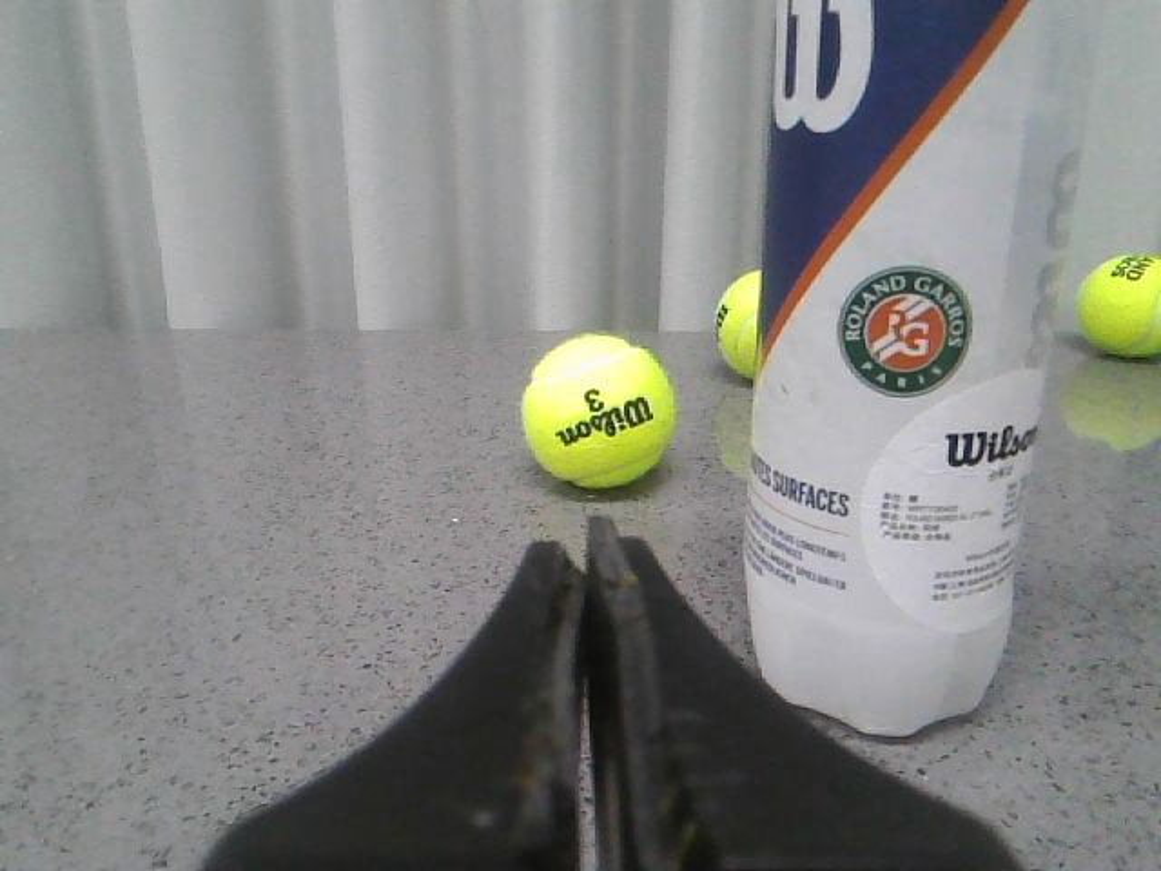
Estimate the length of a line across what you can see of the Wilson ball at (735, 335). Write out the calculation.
Real size ≈ 5.5 cm
Edges: (734, 368), (739, 277)
Apparent size = √((739 - 734)² + (368 - 277)²) = 91 px
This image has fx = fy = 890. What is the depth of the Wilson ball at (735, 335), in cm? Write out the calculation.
Distance = focal length × real size / apparent size = 890 × 5.5 / 91 = 53.8 cm
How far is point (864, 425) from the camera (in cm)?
21.3
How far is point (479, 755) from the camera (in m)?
0.068
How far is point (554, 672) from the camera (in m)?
0.085
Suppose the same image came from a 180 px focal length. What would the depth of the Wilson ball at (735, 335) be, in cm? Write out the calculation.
Distance = focal length × real size / apparent size = 180 × 5.5 / 91 = 10.9 cm
